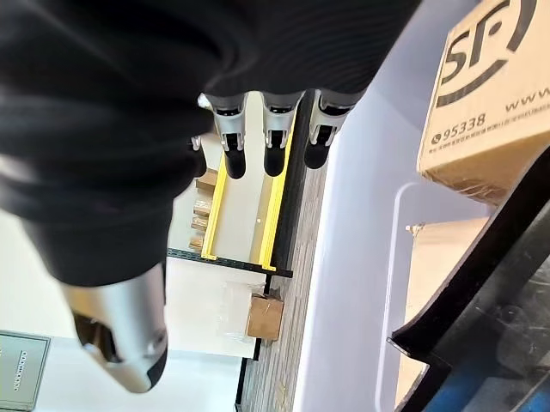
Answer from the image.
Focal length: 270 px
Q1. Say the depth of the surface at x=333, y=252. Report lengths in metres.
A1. 0.279 metres

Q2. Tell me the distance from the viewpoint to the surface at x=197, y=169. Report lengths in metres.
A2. 0.063 metres

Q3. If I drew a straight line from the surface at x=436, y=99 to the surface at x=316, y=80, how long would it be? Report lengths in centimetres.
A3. 18.9 centimetres

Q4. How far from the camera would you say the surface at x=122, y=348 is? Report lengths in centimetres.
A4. 6.5 centimetres

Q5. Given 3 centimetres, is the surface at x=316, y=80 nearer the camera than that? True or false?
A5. false

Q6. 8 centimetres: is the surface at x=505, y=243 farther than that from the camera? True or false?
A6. true

